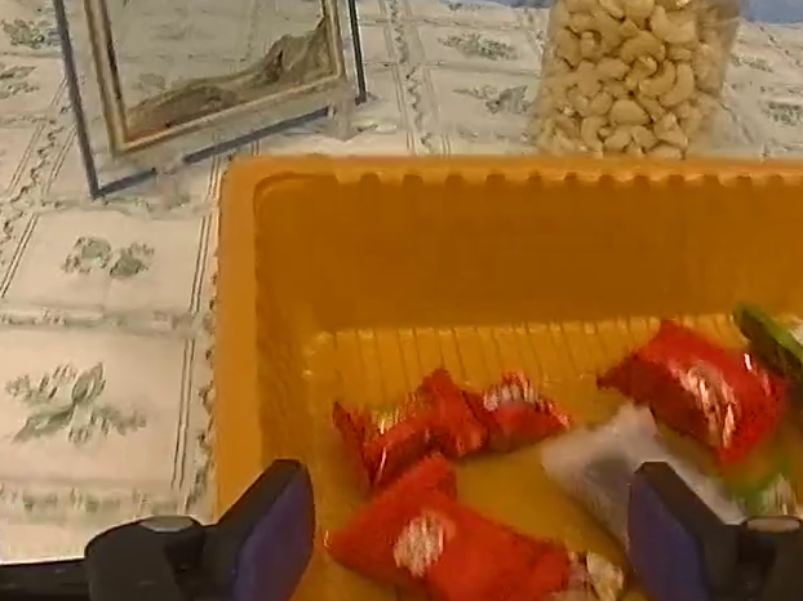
Query: Sliding the camera sideways to get the nut jar out of the shot quickest, which way should it move, right or left?
Result: left
Query: Which way should I slide the crop box to centre the nut jar, left or right?
Result: right
